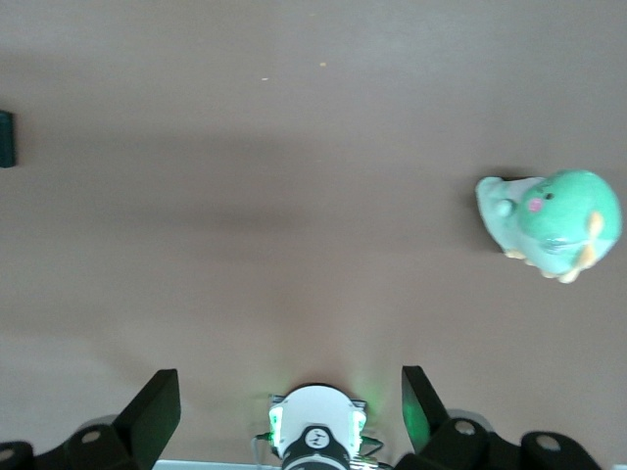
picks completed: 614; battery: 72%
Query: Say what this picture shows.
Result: It shows a green plush toy on a plain greyish surface, seen from above black gripper fingers, with a white device between them and a dark object at the left edge.
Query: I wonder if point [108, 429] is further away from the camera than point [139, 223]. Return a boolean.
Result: false
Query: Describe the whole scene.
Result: A green and light-teal plush toy with a pink cheek lies on its side on a plain greyish-beige surface, toward the right. A dark object is partly visible at the left edge. Black gripper fingers and a white, rounded device with glowing green lights are at the bottom.
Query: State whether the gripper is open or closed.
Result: The gripper is open.
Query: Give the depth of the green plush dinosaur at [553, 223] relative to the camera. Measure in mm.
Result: 423
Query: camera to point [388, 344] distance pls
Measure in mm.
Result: 691
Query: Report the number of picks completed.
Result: 614 picks
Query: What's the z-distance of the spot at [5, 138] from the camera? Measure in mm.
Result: 555
